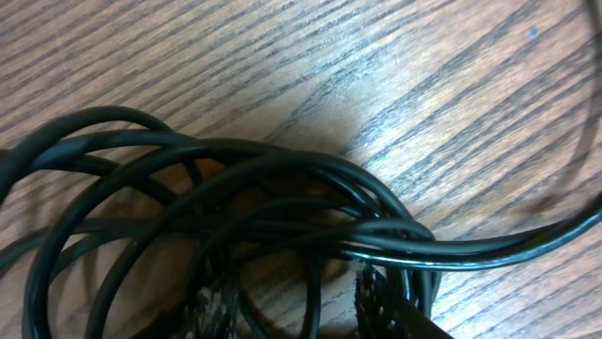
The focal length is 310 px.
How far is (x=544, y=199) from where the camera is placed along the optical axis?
0.10 metres

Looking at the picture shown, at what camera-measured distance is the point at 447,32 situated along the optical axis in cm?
9.8

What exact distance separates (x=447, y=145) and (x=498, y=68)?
30 mm

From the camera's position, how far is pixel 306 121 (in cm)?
10.1

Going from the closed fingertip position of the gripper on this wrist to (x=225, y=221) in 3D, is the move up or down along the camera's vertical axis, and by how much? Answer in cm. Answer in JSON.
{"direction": "up", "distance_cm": 1.8}

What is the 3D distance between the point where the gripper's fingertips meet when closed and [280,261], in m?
0.01

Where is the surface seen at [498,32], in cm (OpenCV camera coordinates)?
(6.3, -4.4, 9.8)

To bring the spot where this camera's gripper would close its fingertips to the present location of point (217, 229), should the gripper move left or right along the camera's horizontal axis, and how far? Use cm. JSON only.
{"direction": "left", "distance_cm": 2.5}

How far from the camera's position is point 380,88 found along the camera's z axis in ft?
0.33

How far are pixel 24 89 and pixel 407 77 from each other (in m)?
0.13

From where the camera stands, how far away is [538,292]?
0.11m

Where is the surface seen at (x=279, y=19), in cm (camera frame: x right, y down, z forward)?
(-0.7, -4.8, 9.8)

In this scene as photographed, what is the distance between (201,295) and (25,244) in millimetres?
82

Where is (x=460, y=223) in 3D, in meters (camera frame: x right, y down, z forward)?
(0.055, 0.018, 0.105)

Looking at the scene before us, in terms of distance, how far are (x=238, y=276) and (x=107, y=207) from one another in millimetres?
52

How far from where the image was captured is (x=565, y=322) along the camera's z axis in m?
0.11

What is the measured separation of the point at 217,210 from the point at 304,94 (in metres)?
0.05

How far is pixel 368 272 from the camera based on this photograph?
0.274 ft

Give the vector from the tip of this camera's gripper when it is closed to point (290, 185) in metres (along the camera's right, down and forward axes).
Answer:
(-0.003, -0.029, 0.005)

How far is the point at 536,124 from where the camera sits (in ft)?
0.33

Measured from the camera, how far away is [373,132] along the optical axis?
0.10 meters

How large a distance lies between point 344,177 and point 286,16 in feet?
0.18
